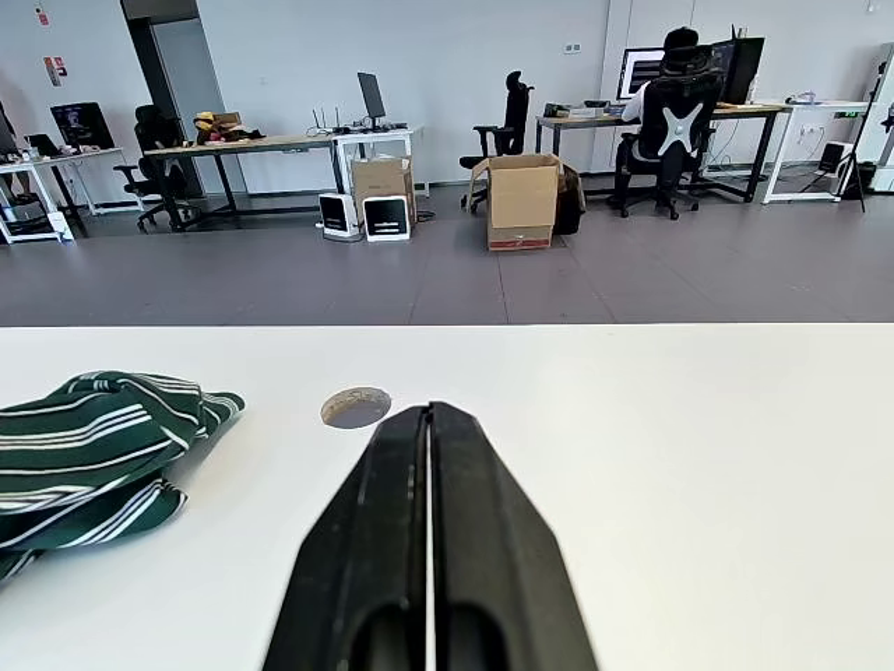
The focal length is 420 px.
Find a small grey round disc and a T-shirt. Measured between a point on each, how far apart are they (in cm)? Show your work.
Small grey round disc: pixel (356, 406), depth ≈ 36.8 cm
T-shirt: pixel (84, 453), depth ≈ 27.7 cm
Difference in the image plane ≈ 16.1 cm
Depth difference = 36.8 - 27.7 = 9.1 cm
Straight-line distance = √(difference in the image plane² + depth difference²) = √(16.1² + 9.1²) = 18.5 cm
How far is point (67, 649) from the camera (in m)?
0.210
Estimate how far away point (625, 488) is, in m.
0.273
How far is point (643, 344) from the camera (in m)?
0.414
